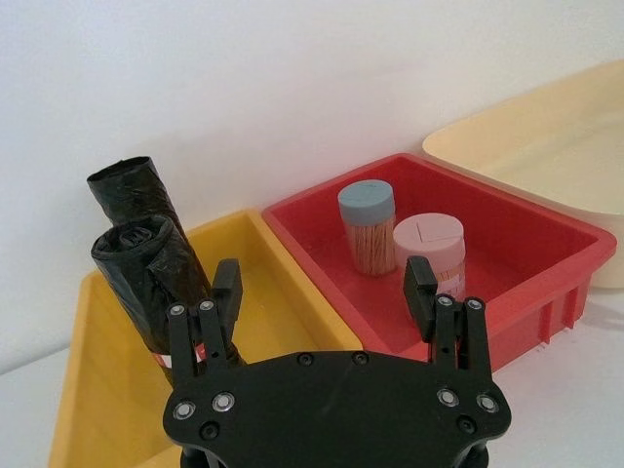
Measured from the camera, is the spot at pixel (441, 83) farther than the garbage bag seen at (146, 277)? yes
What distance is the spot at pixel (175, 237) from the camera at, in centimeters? roughly 19.3 centimeters
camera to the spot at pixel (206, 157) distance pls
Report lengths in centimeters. roughly 36.1 centimeters
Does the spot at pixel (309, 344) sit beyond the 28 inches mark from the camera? no
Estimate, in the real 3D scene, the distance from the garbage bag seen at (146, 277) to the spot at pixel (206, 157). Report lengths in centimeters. roughly 20.4 centimeters
